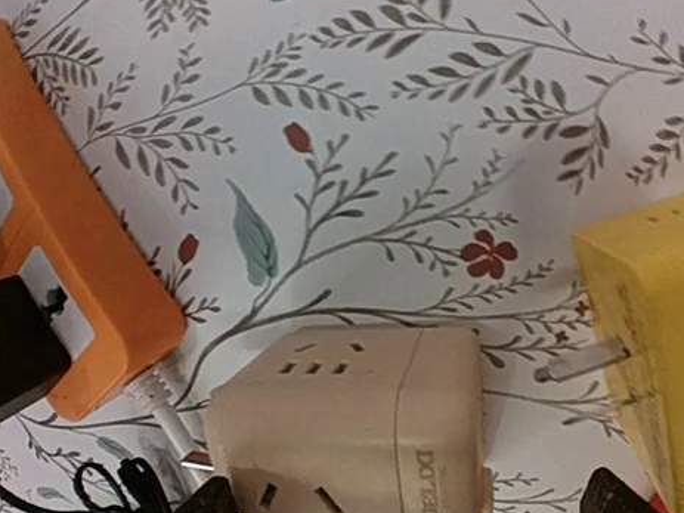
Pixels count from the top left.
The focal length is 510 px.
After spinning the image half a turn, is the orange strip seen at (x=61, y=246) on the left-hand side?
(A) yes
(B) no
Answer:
B
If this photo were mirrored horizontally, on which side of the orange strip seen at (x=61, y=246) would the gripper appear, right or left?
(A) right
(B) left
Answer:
B
